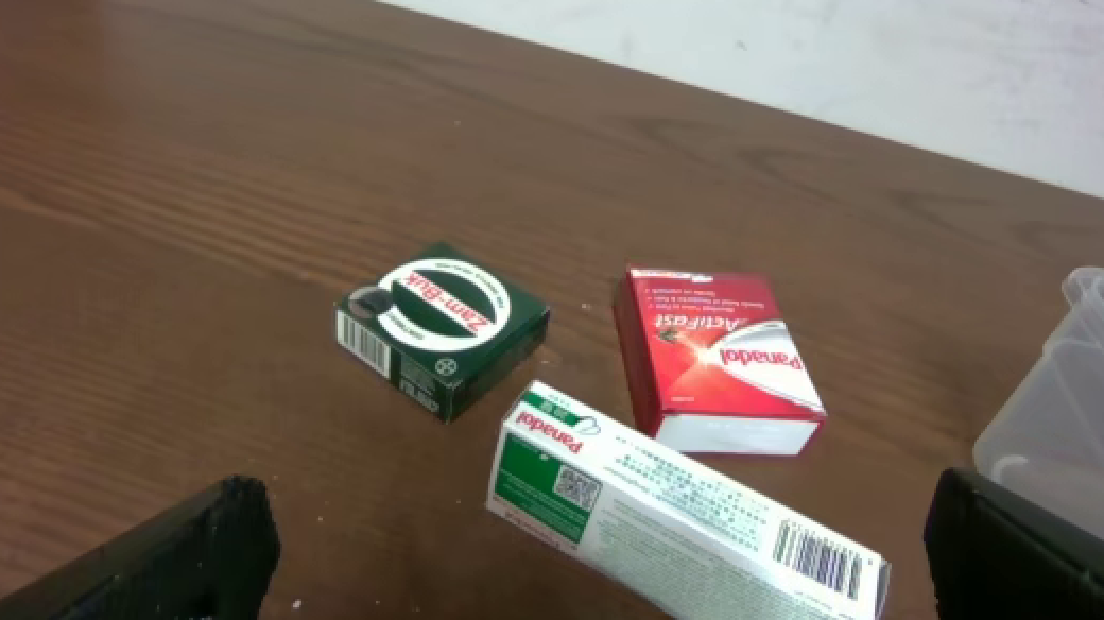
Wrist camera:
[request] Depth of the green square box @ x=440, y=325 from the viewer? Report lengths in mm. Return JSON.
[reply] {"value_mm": 279}
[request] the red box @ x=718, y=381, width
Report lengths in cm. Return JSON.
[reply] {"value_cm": 8}
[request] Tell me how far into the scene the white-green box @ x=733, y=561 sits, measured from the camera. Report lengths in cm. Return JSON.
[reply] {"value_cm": 20}
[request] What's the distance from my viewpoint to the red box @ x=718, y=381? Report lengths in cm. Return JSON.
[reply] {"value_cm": 28}
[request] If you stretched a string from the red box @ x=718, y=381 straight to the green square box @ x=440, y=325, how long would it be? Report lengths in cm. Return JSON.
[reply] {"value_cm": 11}
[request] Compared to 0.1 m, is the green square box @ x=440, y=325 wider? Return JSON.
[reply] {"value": false}
